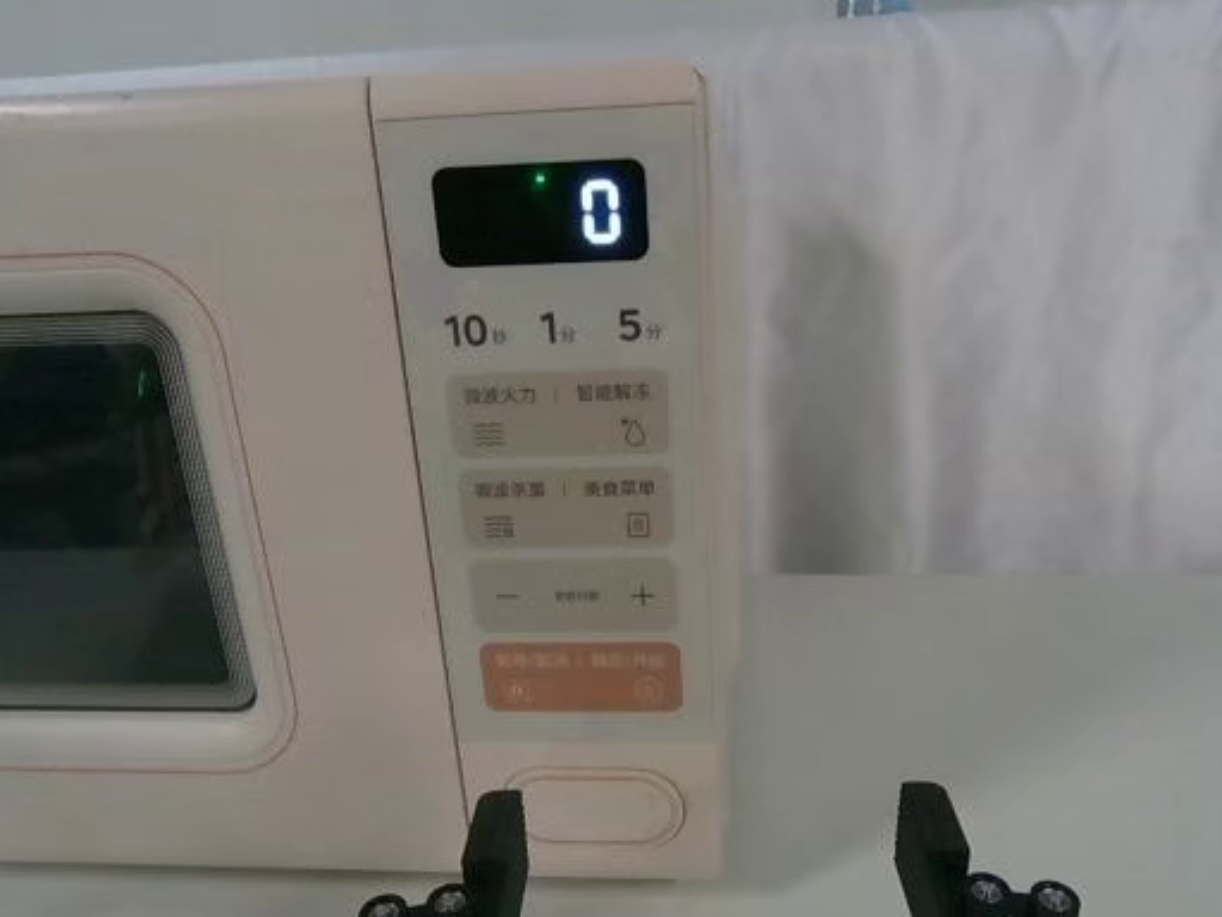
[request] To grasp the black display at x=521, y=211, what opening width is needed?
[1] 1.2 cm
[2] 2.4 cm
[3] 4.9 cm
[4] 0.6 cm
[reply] [2]
